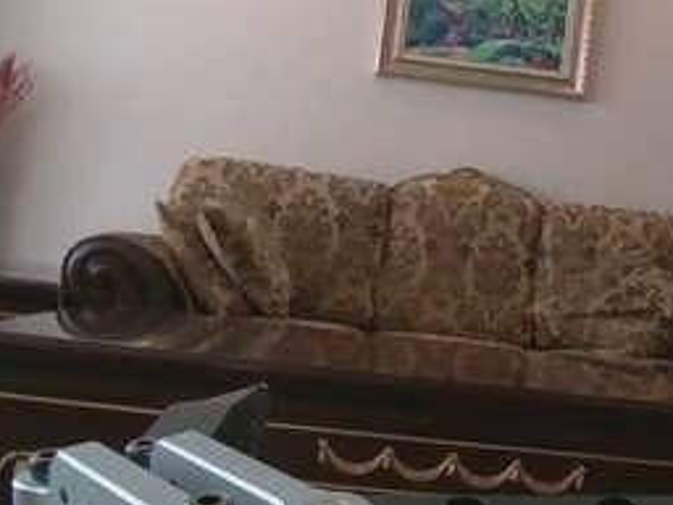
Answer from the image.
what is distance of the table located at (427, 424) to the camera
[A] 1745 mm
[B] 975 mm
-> A
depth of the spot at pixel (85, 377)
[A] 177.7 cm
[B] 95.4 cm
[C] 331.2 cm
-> A
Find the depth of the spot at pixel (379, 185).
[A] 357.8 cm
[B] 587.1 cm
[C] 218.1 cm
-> A
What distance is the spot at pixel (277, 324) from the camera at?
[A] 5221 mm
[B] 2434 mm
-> B
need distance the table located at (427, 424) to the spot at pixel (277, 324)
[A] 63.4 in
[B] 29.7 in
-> B
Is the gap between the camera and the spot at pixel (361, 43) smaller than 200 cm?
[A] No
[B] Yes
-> A
